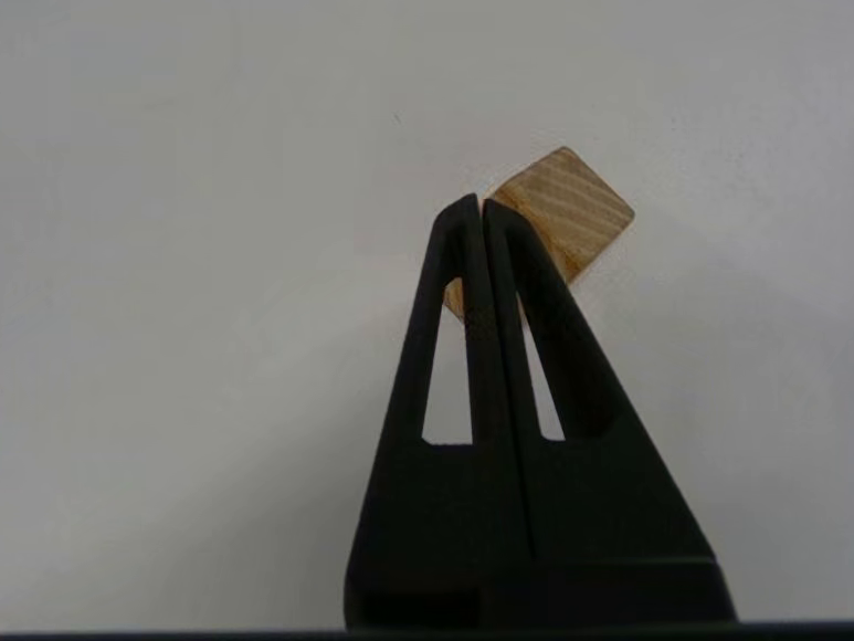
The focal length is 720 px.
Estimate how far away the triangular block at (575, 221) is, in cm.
17.5
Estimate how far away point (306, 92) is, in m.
0.184
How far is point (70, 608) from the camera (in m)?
0.164
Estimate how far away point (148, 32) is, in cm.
18.8
